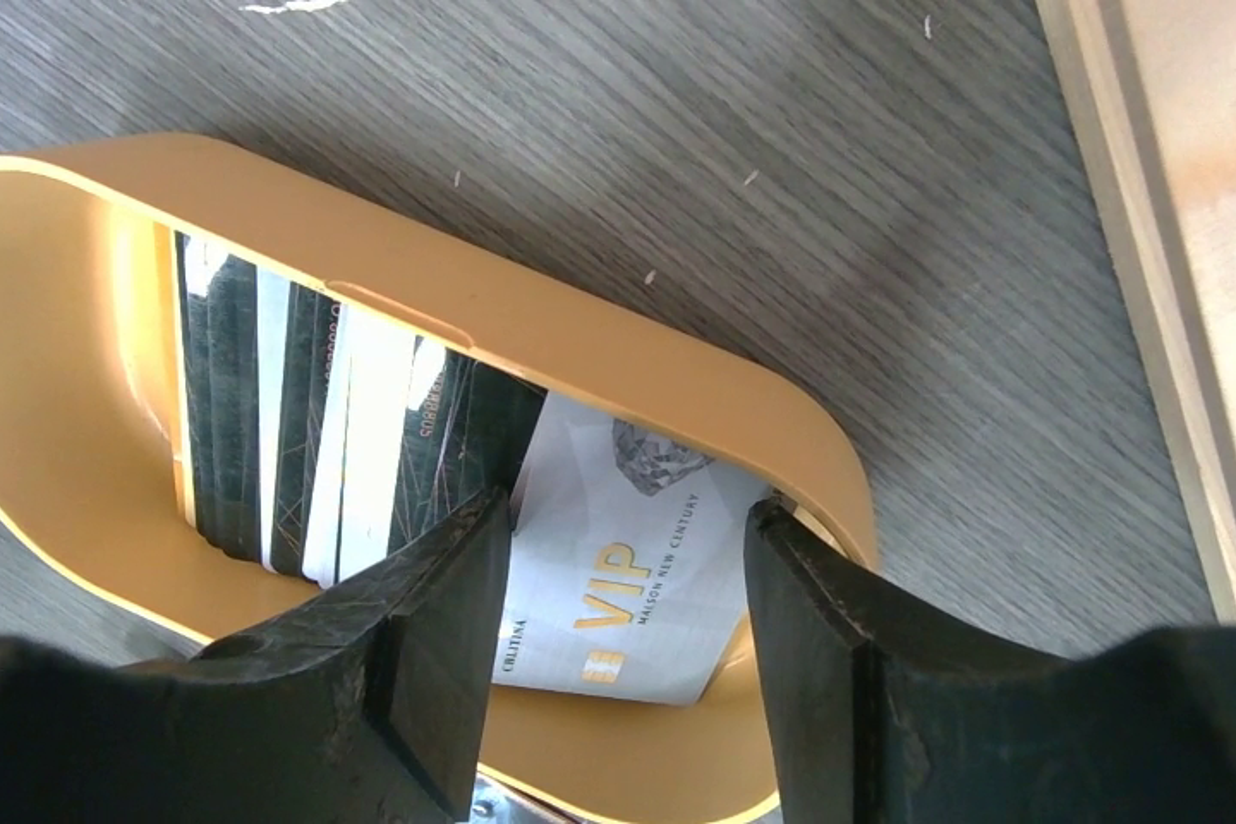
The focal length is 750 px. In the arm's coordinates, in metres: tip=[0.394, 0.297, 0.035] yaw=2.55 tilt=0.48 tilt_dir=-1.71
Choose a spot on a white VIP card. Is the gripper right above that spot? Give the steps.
White VIP card: pixel (625, 575)
Spot straight below the gripper: (625, 511)
Gap right in the image ≈ 0.000 m
Gap up in the image ≈ -0.017 m
Image right, in the arm's axes = (cos(yaw), sin(yaw)) = (cos(2.55), sin(2.55)) = (-0.830, 0.558)
Image up, in the arm's axes = (-sin(yaw), cos(yaw)) = (-0.558, -0.830)
Move = gap right · image right + gap up · image up = 0.000 · (-0.830, 0.558) + (-0.017) · (-0.558, -0.830) = (0.009, 0.014) m
Target = tip + move = (0.394, 0.297) + (0.009, 0.014) = (0.403, 0.311) m
Length of the move = √(0.009² + 0.014²) = 0.017 m
Lined up (within 0.02 m)? 0.017 < 0.02, so yes
